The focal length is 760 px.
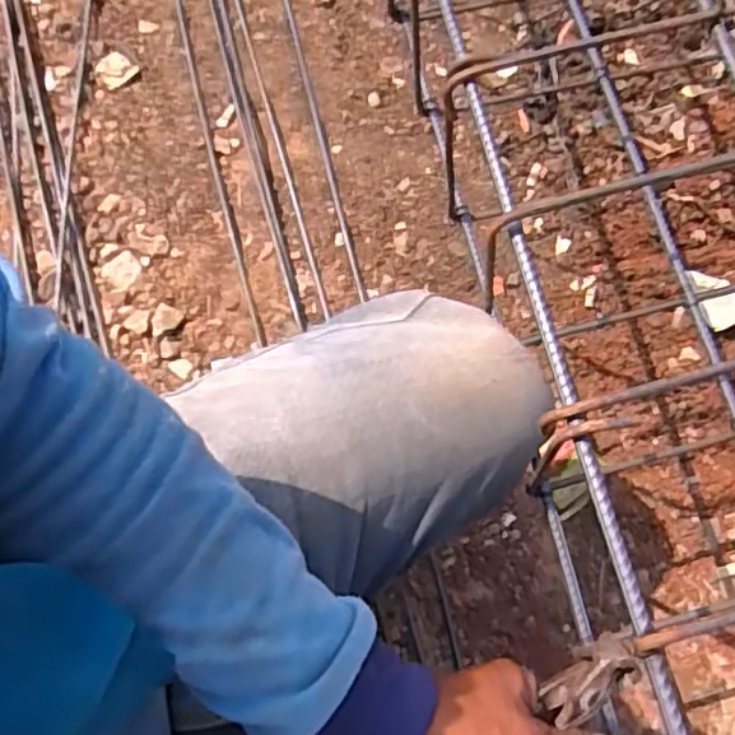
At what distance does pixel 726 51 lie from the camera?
2.925ft

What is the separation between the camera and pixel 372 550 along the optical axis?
0.489 meters

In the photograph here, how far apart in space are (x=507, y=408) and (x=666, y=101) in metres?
0.575

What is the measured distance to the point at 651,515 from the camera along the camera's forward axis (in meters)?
0.738

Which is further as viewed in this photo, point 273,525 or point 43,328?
point 273,525

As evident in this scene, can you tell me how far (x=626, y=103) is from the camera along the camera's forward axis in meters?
0.878

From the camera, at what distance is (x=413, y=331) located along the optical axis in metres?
0.529

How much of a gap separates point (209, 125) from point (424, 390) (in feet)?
1.895

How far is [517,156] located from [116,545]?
0.710 meters

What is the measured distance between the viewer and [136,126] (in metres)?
0.937

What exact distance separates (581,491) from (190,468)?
1.685 ft

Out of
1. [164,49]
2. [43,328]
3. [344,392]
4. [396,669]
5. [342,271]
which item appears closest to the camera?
[43,328]

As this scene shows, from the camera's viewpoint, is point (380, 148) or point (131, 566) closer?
point (131, 566)

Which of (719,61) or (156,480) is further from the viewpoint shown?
(719,61)

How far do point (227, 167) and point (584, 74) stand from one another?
44.2 cm

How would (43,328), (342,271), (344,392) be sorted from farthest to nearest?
(342,271) > (344,392) > (43,328)

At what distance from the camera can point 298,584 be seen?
0.340m

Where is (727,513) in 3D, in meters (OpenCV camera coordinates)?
(0.365, 0.149, 0.727)

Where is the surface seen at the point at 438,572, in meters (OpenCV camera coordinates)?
(0.073, 0.204, 0.754)

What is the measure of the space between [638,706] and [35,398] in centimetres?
63.7

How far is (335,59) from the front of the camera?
946 mm

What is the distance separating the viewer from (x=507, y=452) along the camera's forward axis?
20.68 inches

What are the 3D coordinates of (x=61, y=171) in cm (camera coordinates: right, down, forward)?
(-34.6, -22.7, 93.0)
